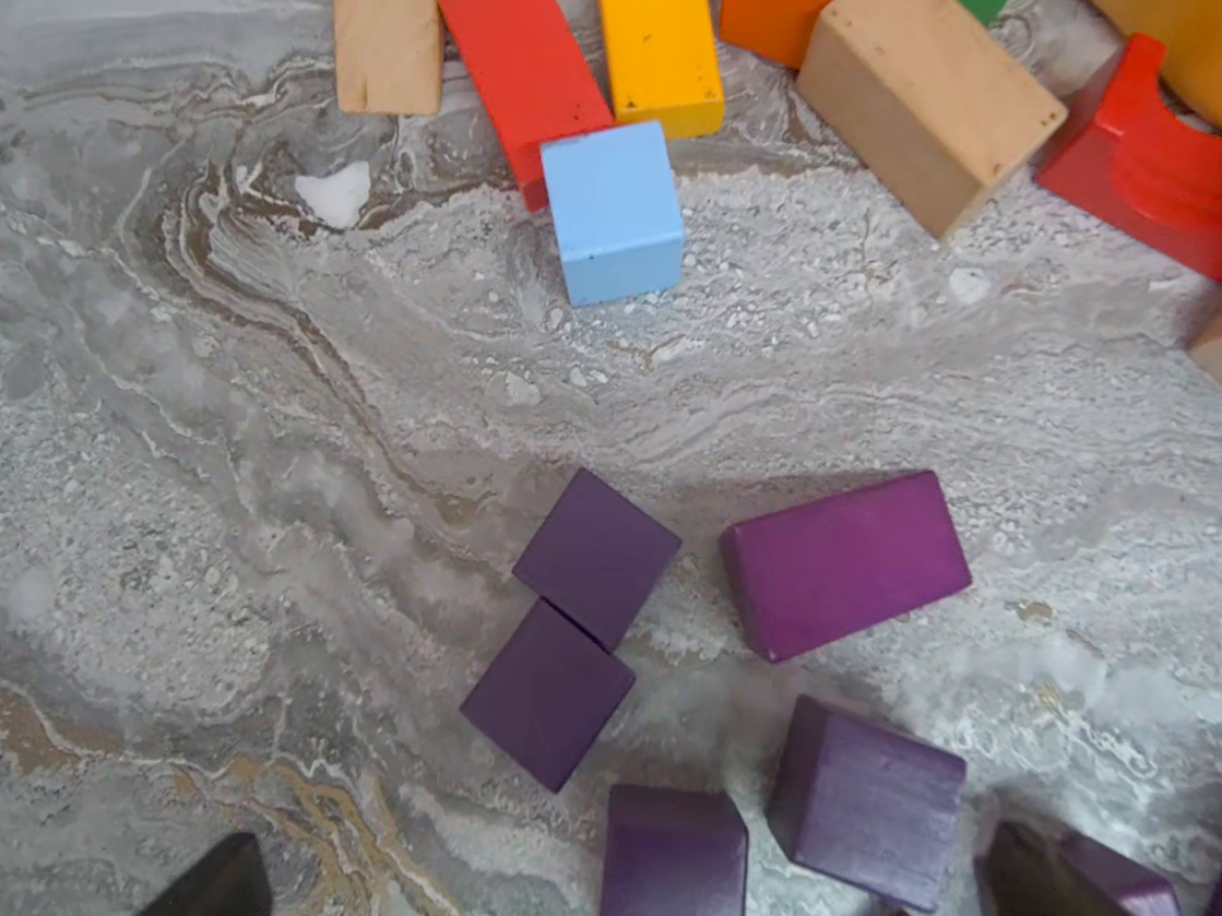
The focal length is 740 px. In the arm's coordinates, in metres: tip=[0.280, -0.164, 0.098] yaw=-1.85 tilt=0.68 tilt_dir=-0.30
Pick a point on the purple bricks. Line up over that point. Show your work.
Purple bricks: at (846, 564)
Where the gripper would land: (624, 740)
Error right in the image ~ 0.051 m
Error up in the image ~ 0.039 m
Image right, in the arm's axes = (cos(yaw), sin(yaw)) = (cos(-1.85), sin(-1.85)) = (-0.276, -0.961)
Image up, in the arm's axes = (-sin(yaw), cos(yaw)) = (0.961, -0.276)
Move = error right * image right + error up * image up = 0.051 * (-0.276, -0.961) + 0.039 * (0.961, -0.276) = (0.023, -0.060) m
Goal = tip + move = (0.280, -0.164) + (0.023, -0.060) = (0.303, -0.224) m
Distance to move = sqrt(0.023**2 + (-0.060)**2) = 0.064 m
Lined up before moving (within 0.02 m)? 0.064 >= 0.02, so no
